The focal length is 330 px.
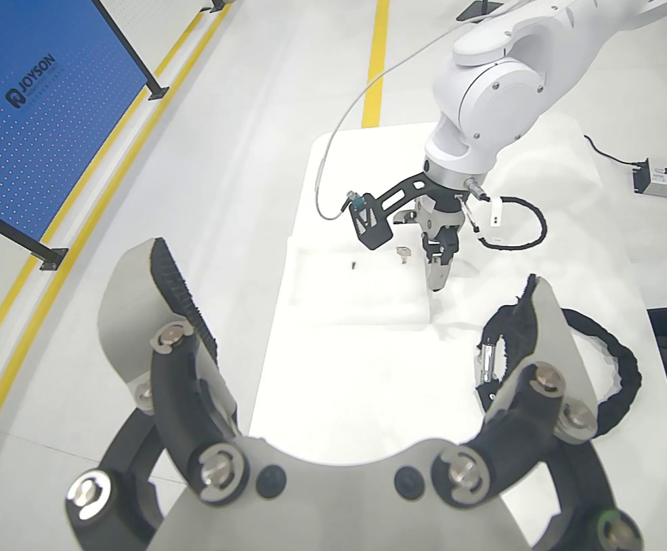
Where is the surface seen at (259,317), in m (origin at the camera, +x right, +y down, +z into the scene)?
(-0.295, 0.167, 1.322)

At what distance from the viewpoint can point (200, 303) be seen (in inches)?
56.18

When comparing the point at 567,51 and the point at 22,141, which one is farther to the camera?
the point at 22,141

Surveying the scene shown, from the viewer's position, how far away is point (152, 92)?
2.47 meters

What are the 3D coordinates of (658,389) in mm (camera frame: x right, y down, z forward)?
(439, 156, 406)

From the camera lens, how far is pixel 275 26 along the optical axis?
103.31 inches

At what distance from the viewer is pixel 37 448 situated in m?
1.28

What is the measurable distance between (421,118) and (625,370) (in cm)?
157.3

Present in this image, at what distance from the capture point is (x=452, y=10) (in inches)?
83.06

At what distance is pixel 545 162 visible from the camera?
609 mm

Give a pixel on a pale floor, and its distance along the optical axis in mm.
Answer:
[254, 26], 2731 mm

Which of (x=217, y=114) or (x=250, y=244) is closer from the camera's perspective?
(x=250, y=244)

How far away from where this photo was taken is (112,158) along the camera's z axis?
218.6cm

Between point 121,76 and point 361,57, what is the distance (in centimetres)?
168.8

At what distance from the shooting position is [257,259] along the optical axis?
57.67 inches

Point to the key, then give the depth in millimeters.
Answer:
(403, 255), 571 millimeters

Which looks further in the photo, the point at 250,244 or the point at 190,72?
the point at 190,72

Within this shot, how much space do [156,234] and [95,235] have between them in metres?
0.45

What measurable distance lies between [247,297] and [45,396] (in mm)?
985
